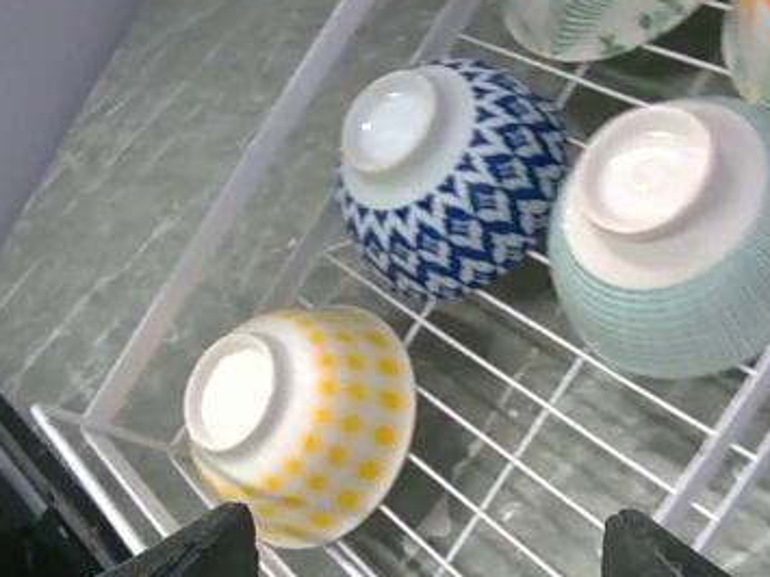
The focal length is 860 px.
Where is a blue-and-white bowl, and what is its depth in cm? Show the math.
Location: (452, 152)
Opposite edges: (452, 59), (452, 296)
Apparent size = 296 - 59 = 237 px
Actual size ≈ 10.2 cm
Distance from the camera = focal length × actual size / apparent size = 860 × 10.2 / 237 = 37.0 cm
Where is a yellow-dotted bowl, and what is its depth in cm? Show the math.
Location: (302, 398)
Opposite edges: (221, 499), (390, 330)
Apparent size = √((390 - 221)² + (499 - 330)²) = 239 px
Actual size ≈ 10.7 cm
Distance from the camera = focal length × actual size / apparent size = 860 × 10.7 / 239 = 38.5 cm
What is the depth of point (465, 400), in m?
0.427
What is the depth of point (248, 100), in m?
0.585
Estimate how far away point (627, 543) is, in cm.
12.9
